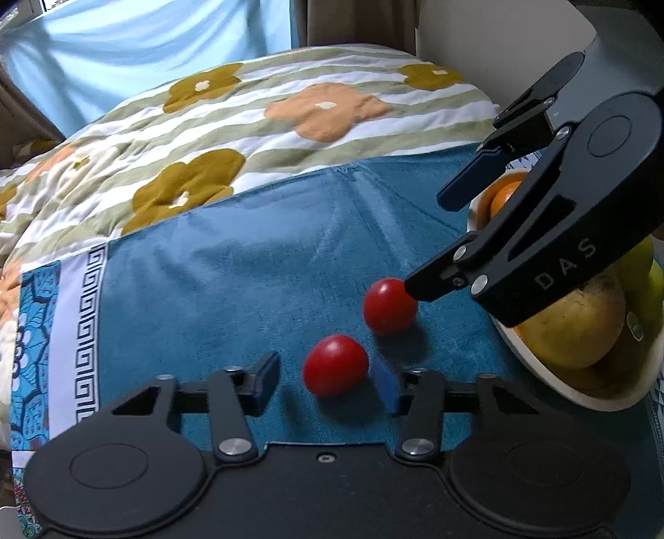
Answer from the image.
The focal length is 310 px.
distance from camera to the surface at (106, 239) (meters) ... 0.53
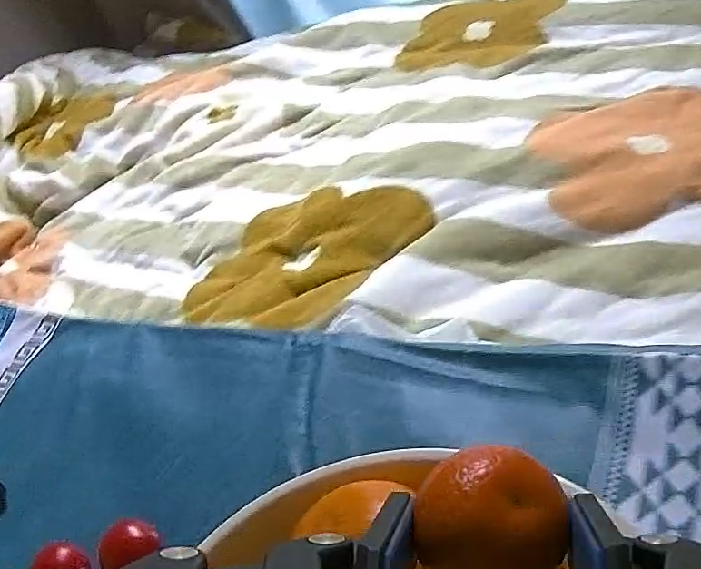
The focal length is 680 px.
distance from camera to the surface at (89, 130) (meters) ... 1.27
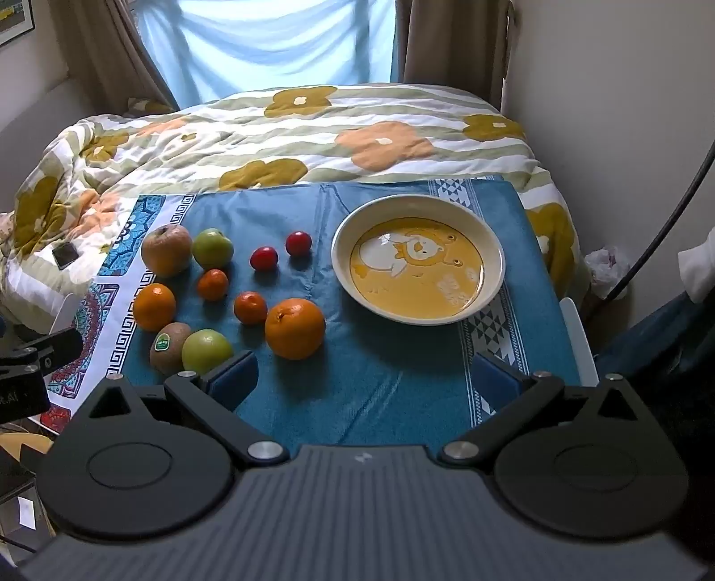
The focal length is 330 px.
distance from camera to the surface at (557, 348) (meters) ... 0.31
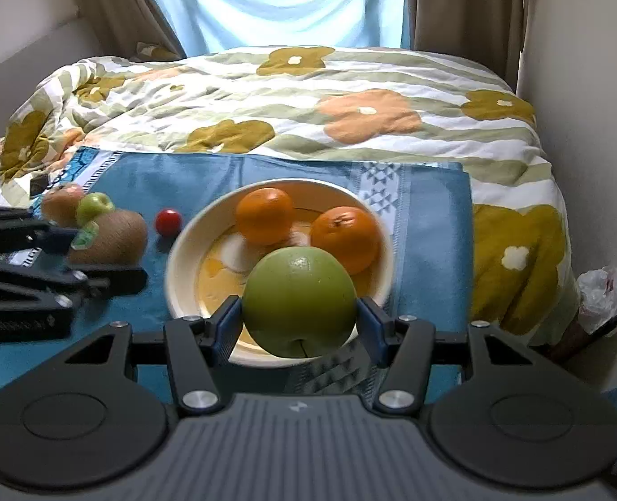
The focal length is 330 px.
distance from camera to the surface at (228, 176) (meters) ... 0.42
